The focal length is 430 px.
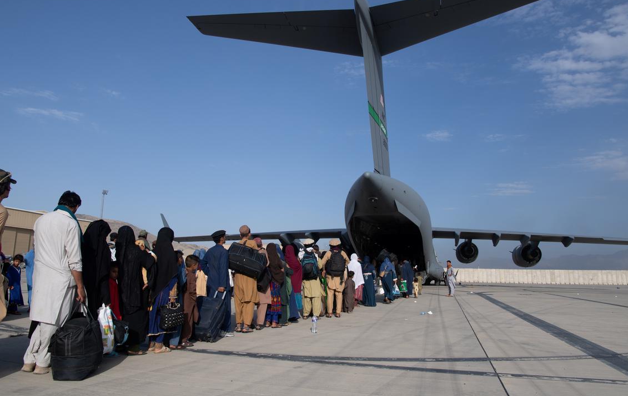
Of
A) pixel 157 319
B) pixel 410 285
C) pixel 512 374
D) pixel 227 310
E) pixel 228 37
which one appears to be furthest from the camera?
pixel 410 285

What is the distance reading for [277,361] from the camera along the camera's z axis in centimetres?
428

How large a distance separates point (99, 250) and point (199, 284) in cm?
457

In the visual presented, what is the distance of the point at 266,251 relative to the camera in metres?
6.82

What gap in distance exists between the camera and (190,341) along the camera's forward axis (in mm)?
5642

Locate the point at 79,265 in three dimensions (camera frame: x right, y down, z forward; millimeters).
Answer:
(-2062, 598, 3798)

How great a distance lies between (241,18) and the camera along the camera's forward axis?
356 inches

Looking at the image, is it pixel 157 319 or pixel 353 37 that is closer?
pixel 157 319

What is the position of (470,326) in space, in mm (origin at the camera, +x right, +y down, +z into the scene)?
(2500, 2061, 6892)

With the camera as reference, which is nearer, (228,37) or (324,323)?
(324,323)

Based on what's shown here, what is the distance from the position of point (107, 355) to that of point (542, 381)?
425 cm

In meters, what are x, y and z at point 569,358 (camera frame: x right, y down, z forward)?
(2.67, 1.68, 4.50)

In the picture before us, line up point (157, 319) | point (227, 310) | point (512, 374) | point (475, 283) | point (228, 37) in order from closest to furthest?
point (512, 374) < point (157, 319) < point (227, 310) < point (228, 37) < point (475, 283)

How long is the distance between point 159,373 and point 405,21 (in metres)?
9.00

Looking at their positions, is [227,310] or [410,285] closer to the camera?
[227,310]

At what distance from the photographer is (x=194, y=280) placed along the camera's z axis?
5638 millimetres

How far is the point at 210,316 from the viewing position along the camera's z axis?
5630 millimetres

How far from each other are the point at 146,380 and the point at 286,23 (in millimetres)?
7998

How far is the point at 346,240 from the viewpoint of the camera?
1778 cm

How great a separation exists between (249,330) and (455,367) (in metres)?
3.40

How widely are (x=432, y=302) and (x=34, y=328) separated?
32.6 ft

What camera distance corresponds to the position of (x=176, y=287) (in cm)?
500

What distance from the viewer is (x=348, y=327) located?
693 cm
